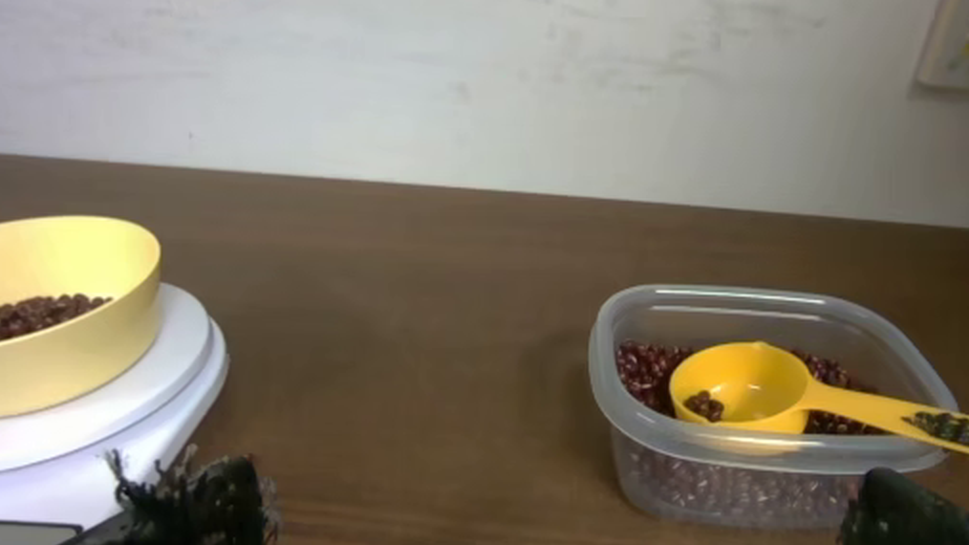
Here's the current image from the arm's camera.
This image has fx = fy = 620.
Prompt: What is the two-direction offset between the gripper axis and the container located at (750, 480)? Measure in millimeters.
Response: Move 79 mm right and 120 mm down.

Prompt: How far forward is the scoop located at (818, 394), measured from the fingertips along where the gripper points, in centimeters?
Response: 15.5 cm ahead.

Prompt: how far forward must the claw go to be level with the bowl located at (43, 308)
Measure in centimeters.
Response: About 20.5 cm along the axis.

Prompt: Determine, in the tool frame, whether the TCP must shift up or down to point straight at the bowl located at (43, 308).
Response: For pointing at the bowl located at (43, 308), the required vertical shift in the tool frame is down.

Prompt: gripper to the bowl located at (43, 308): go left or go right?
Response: The bowl located at (43, 308)? left.

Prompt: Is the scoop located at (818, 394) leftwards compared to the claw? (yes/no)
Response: no

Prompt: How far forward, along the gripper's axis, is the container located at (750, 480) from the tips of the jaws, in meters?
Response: Approx. 0.131 m.

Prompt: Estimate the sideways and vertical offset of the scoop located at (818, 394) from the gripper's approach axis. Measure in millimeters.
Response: It's 113 mm right and 94 mm down in the gripper's frame.

